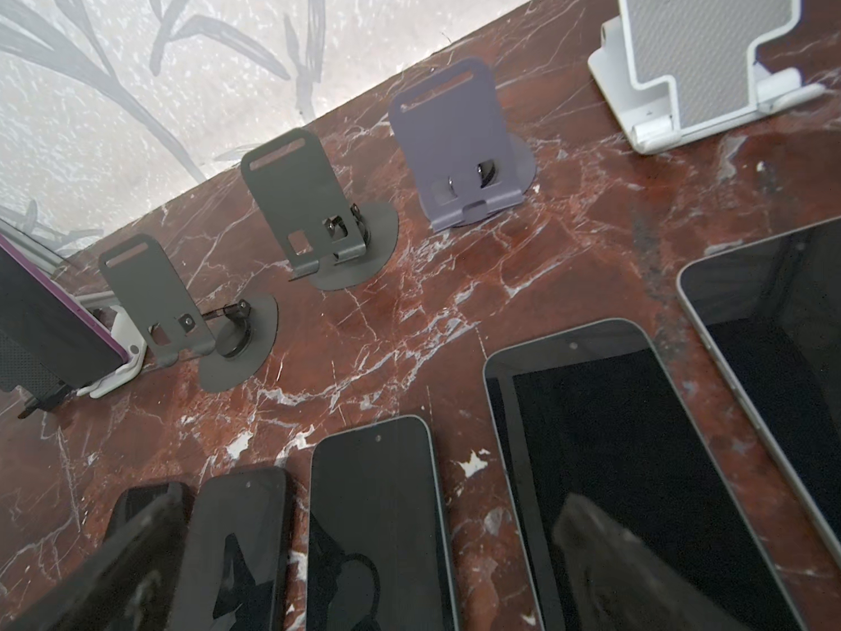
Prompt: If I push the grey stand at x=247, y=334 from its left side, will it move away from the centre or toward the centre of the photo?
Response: Toward the centre

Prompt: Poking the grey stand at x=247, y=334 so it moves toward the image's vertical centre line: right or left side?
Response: Left

